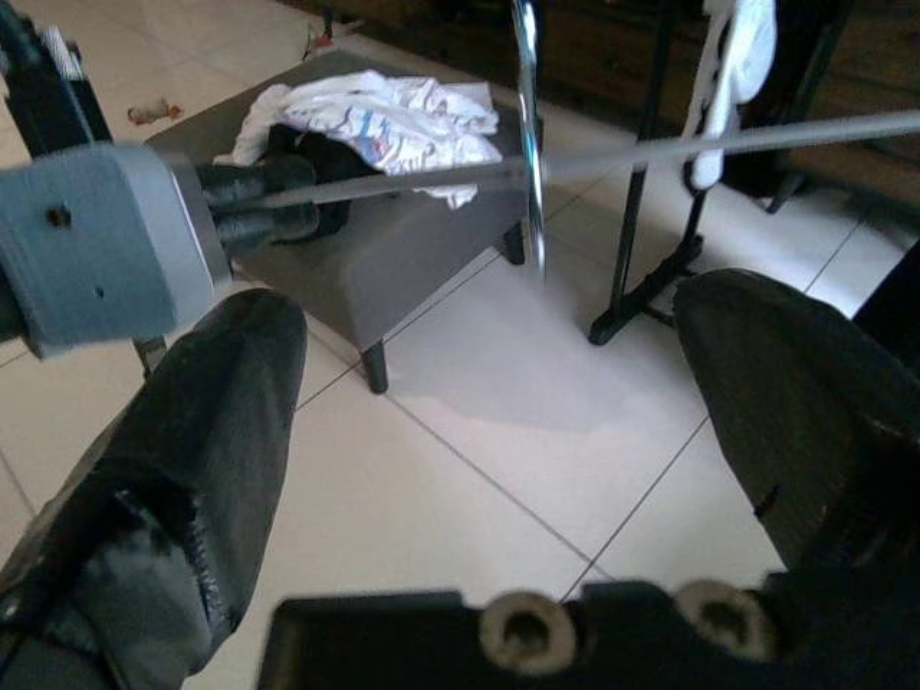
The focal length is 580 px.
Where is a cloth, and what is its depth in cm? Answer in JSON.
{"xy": [407, 122], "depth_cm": 87.1}
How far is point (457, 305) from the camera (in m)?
1.270
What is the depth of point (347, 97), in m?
0.868
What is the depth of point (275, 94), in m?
0.845
